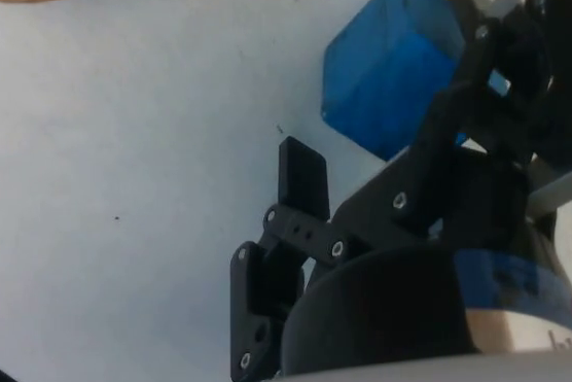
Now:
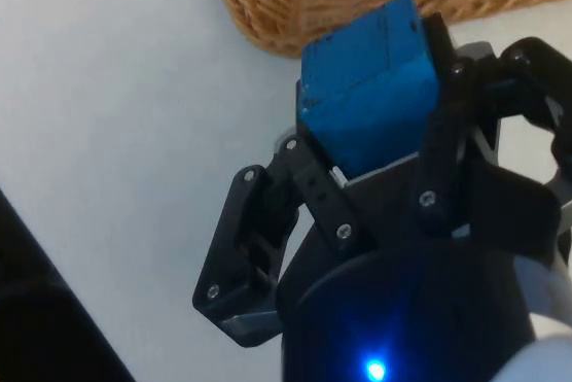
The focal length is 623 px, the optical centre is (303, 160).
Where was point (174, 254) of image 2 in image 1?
[54, 285]
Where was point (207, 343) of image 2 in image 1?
[138, 376]
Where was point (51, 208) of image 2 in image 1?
out of view
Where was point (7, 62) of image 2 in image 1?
out of view
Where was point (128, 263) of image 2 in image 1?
[3, 301]
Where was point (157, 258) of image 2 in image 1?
[36, 292]
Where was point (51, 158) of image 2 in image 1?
out of view
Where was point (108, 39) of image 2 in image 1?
out of view
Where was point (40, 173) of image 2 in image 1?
out of view
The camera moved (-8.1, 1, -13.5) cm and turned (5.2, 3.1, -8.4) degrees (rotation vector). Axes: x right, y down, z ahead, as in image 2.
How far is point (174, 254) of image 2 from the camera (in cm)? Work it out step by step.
In image 1: (54, 285)
Lens distortion: small
Without the rotation = (54, 285) rotated by (-5.2, -3.1, 8.4) degrees = (-12, 306)
Disparity in x = -12 - 174 = -186 px
Pixels from centre = -12 - 303 = -315 px
Depth = (focal length * move right - pixels from centre * move ahead) / disparity = (623 * (-8.1) - (-315) * (-13.5)) / (-186) = (-5046.3 - 4252.5) / (-186) = -9298.8 / (-186) = 50.0 cm
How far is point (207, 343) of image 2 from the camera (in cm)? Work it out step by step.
In image 1: (138, 376)
Lens distortion: small
Without the rotation = (138, 376) rotated by (-5.2, -3.1, 8.4) degrees = (59, 415)
Disparity in x = 59 - 207 = -148 px
Pixels from centre = 59 - 303 = -244 px
Depth = (focal length * move right - pixels from centre * move ahead) / disparity = (623 * (-8.1) - (-244) * (-13.5)) / (-148) = (-5046.3 - 3294) / (-148) = -8340.3 / (-148) = 56.4 cm
